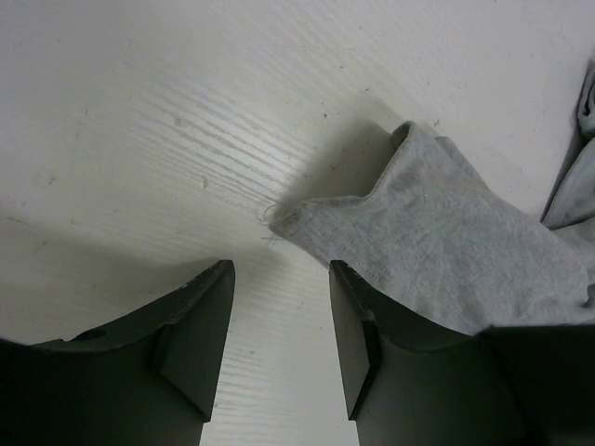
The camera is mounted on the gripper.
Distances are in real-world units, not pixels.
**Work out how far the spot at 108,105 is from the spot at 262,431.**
about 16.1 cm

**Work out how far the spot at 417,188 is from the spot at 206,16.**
about 11.2 cm

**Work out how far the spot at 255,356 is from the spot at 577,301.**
about 24.8 cm

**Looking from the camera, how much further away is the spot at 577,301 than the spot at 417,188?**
about 10.0 cm

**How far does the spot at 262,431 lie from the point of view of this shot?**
about 17.9 cm

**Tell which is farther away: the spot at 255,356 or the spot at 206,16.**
the spot at 255,356

